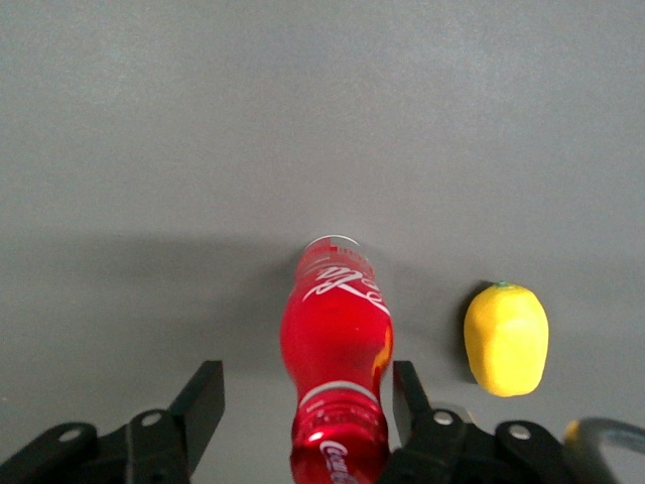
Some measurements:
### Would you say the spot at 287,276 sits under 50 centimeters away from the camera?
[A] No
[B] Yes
B

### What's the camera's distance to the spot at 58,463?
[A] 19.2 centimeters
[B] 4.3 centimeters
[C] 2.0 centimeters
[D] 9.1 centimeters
D

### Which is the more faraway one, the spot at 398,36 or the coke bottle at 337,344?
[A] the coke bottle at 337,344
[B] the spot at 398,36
B

